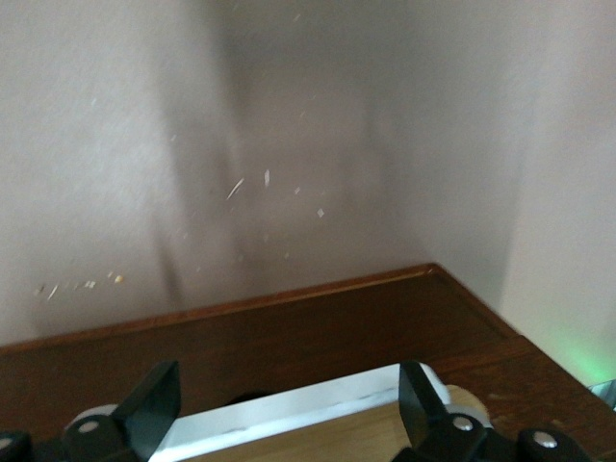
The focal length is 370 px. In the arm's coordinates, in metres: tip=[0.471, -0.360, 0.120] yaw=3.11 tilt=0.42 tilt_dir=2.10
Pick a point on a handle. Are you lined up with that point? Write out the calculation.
Handle: at (328, 397)
Where the gripper would land: (255, 246)
Error right in the picture ≈ 0.015 m
Error up in the picture ≈ -0.008 m
Picture right, in the arm's axes = (cos(yaw), sin(yaw)) = (cos(3.11), sin(3.11)) = (-1.000, 0.032)
Picture up, in the arm's axes = (-sin(yaw), cos(yaw)) = (-0.032, -1.000)
Move = error right × picture right + error up × picture up = 0.015 × (-1.000, 0.032) + (-0.008) × (-0.032, -1.000) = (-0.015, 0.008) m
New position = tip + move = (0.471, -0.360) + (-0.015, 0.008) = (0.456, -0.352) m
Distance to move = √((-0.015)² + 0.008²) = 0.017 m
Lined up (within 0.02 m)? 0.017 < 0.02, so yes
